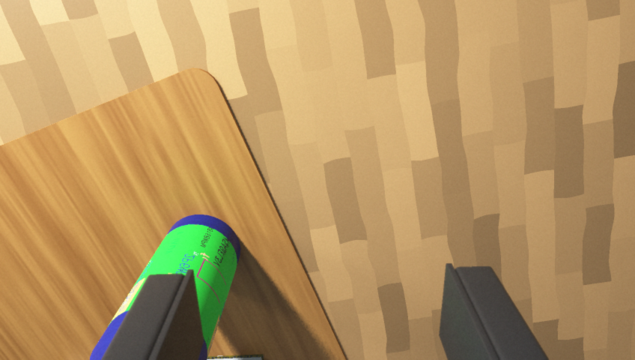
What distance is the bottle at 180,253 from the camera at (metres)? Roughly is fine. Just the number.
0.28
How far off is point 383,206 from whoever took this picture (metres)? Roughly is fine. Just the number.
0.33
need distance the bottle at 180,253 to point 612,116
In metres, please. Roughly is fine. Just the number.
0.28
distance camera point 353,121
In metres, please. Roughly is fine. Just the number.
0.30
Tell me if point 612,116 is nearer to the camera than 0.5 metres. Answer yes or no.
Yes
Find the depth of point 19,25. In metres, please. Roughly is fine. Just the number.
0.28
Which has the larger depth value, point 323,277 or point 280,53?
point 323,277
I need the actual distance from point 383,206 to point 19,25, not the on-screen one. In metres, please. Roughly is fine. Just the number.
0.25
